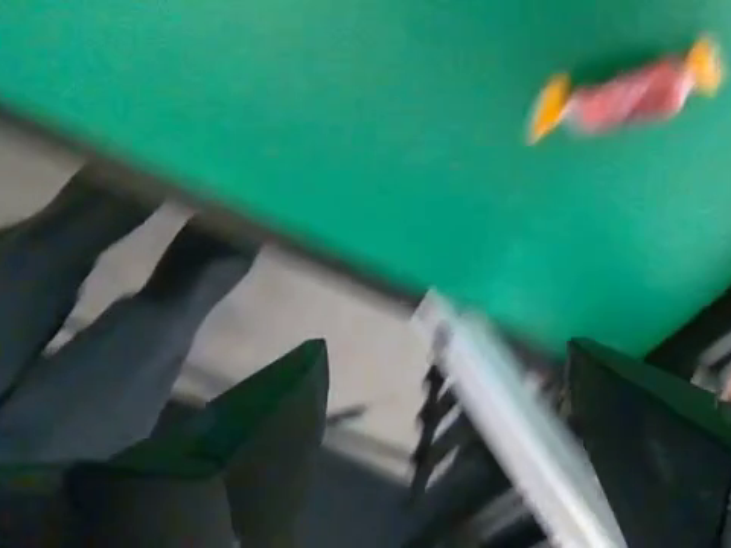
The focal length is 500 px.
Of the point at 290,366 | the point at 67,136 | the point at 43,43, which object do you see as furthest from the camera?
the point at 67,136

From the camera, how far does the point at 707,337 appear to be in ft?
0.630

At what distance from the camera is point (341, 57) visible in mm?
167

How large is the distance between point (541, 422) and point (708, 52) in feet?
0.469

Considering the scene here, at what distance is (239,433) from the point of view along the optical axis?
6.6 cm

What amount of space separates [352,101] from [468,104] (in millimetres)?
41

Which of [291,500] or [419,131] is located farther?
[419,131]

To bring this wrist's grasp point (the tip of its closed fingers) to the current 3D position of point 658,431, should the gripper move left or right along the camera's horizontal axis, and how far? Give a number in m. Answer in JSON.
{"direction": "right", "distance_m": 0.023}

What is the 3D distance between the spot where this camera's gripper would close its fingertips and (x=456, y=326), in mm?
113

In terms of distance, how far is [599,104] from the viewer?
148 millimetres

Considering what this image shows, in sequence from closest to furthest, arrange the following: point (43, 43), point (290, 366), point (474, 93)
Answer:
point (290, 366), point (474, 93), point (43, 43)

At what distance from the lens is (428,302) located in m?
0.226

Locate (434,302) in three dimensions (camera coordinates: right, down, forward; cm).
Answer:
(3.2, 1.3, 22.4)

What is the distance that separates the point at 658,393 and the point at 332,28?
5.69 inches

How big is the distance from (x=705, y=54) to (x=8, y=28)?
23.8cm

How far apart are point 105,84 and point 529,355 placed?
214 mm

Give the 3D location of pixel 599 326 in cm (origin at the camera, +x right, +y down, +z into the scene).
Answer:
(10.6, 2.4, 21.4)

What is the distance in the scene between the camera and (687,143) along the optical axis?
0.156 m

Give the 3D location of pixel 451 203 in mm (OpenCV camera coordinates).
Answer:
(34, -28, 192)

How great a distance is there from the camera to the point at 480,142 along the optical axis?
0.570 ft

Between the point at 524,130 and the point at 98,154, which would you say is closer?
the point at 524,130

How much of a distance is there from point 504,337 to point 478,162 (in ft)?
0.295

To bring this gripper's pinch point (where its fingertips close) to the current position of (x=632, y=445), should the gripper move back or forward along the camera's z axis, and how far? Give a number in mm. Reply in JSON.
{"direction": "back", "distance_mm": 31}

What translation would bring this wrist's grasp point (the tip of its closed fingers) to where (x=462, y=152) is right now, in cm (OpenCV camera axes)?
(1.5, -6.3, 7.0)

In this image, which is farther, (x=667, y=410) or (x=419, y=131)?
(x=419, y=131)

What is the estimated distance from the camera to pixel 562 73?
0.501 feet

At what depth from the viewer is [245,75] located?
180 millimetres
